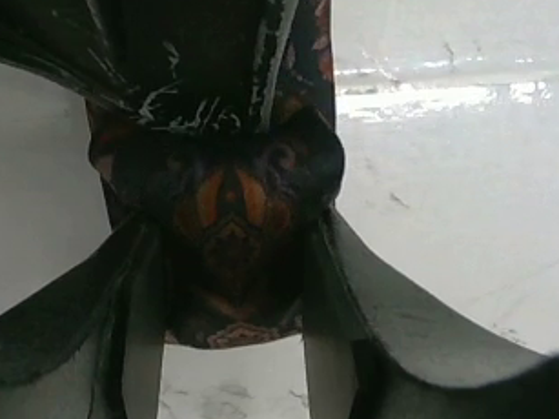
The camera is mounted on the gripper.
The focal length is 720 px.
- How much depth separates the surface at (139, 257) from the surface at (439, 245)? (in mm) No need to be exact. Return JSON.
- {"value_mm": 68}
- What is the Euclidean distance between the surface at (445, 372) and the surface at (439, 245)? (in mm) No need to be exact. Return JSON.
- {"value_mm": 112}
- Please give distance of the surface at (539, 255) from the surface at (237, 330). (in mm) No need to be exact. Return JSON.
- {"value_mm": 85}
- Would the surface at (237, 330) be farther from the viewpoint than the surface at (558, 166)? Return JSON.
- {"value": false}
- Depth to the surface at (539, 255), please. (in mm) No need to be exact. Return JSON.
- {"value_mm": 181}
- What's the length of the vector from the surface at (139, 257) to the surface at (558, 166)? (in mm) No need to be exact. Return JSON.
- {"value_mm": 109}
